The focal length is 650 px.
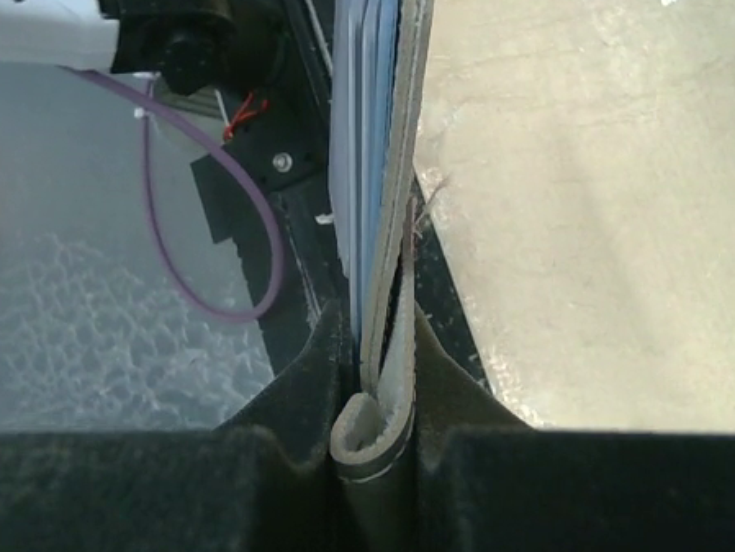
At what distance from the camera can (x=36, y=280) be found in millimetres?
577

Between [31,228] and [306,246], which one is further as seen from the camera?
[31,228]

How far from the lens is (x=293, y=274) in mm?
456

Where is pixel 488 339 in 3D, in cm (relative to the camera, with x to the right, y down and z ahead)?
(7.6, 4.0, 40.4)

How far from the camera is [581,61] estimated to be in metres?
0.366

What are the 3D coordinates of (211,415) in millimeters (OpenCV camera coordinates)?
(-118, 105, 497)

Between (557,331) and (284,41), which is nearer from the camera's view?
(557,331)

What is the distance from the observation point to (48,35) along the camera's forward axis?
0.308m

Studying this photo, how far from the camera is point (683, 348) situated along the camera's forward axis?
353 mm

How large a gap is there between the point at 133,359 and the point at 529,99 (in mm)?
369

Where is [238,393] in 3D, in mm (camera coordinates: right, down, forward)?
(-96, 87, 486)

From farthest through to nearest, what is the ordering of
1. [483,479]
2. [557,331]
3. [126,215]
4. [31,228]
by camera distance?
[31,228], [126,215], [557,331], [483,479]

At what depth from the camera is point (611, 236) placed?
1.201ft

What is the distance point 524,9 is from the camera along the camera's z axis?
1.242 ft

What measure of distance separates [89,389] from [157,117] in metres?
0.238

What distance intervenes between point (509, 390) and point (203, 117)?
29.6cm

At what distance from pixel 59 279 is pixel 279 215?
23.7cm

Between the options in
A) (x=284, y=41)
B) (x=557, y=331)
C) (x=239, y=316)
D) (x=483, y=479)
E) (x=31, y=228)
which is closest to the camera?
(x=483, y=479)

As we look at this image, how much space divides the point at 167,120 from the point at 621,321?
1.121 ft

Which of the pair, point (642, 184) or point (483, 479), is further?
point (642, 184)

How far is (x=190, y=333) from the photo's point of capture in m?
0.502

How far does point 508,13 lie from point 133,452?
1.315ft

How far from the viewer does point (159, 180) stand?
1.662 ft
